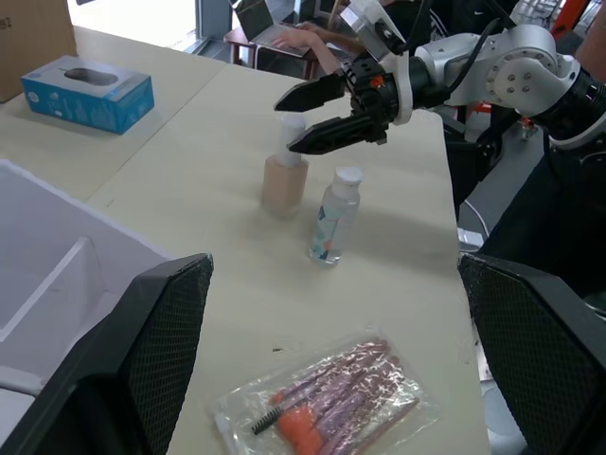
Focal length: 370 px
What's the range from the camera to the spot at (x=217, y=227) in mm? It's about 377 millimetres away.
Depth estimate for the spot at (x=199, y=421), please. Measure in mm. It's 244 millimetres away.
how far the spot at (x=199, y=421) from the spot at (x=328, y=406)
Measure in mm. My estimate is 87 millimetres.
What's the camera's distance to the spot at (x=455, y=337) in mm? The camera is 315 millimetres from the spot at (x=455, y=337).
Estimate depth: the spot at (x=174, y=335). Measure in mm. Approximately 74 millimetres.
Please report the distance between the lens and the spot at (x=328, y=406). Measure in mm. About 259 millimetres from the camera.
Report the depth value at the spot at (x=24, y=332). Measure in mm. Roughly 204 millimetres from the viewpoint.
Give me the depth of the spot at (x=467, y=423). Measure in mm. I'd say 263 millimetres.
